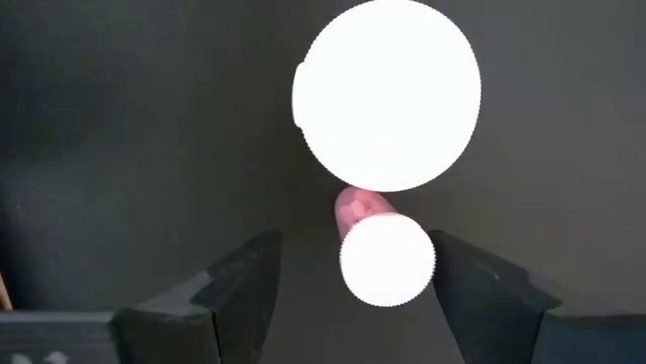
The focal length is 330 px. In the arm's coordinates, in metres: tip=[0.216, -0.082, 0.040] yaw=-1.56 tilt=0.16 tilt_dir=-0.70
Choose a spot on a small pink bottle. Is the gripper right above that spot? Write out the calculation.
Small pink bottle: pixel (387, 257)
Spot straight below the gripper: (355, 242)
Gap right in the picture: about 0.004 m
Gap up in the picture: about 0.005 m (as if seen from straight overhead; perspective puts the point's pixel below the landing spot)
Picture right, in the arm's axes = (cos(yaw), sin(yaw)) = (cos(-1.56), sin(-1.56)) = (0.011, -1.000)
Picture up, in the arm's axes = (-sin(yaw), cos(yaw)) = (1.000, 0.011)
Move = gap right * picture right + gap up * picture up = 0.004 * (0.011, -1.000) + 0.005 * (1.000, 0.011) = (0.005, -0.004) m
New position = tip + move = (0.216, -0.082) + (0.005, -0.004) = (0.221, -0.086) m
Length of the move = sqrt(0.005^2 + (-0.004)^2) = 0.006 m
Lined up (within 0.02 m)? 0.006 < 0.02, so yes
